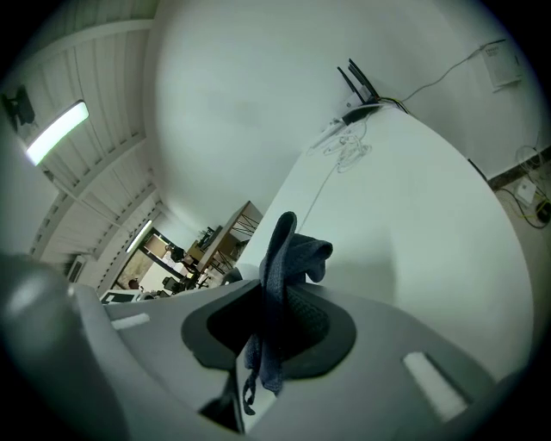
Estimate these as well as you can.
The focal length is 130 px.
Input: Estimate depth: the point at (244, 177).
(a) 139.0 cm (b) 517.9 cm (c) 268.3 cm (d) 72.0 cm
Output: a
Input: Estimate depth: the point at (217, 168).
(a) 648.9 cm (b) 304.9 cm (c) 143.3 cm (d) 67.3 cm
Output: c
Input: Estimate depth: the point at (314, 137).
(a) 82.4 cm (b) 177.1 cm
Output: a
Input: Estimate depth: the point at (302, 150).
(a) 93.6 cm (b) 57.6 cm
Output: a
